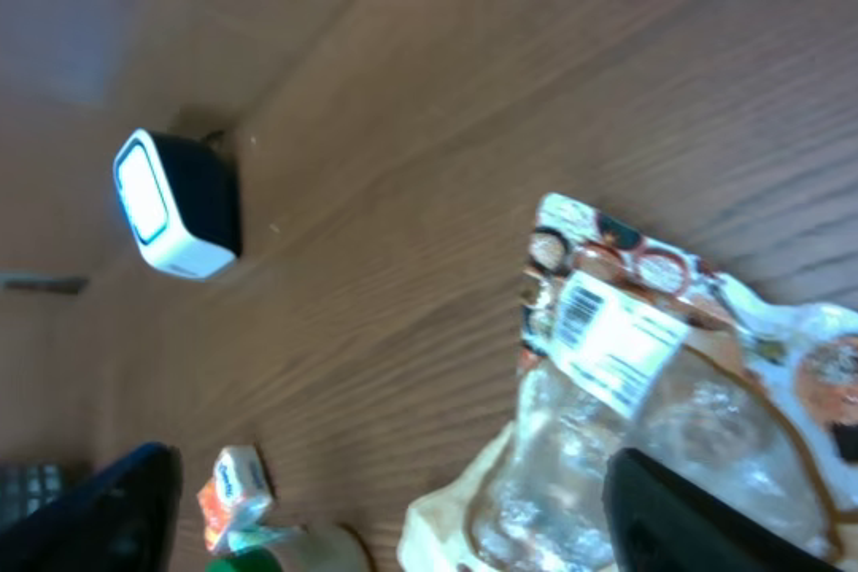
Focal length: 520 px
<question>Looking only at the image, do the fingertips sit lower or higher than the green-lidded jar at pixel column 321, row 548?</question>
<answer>higher</answer>
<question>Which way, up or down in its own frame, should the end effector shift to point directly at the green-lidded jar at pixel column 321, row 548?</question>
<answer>down</answer>
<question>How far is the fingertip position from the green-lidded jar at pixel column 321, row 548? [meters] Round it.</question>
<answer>0.25</answer>
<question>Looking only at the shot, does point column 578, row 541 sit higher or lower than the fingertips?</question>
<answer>lower</answer>
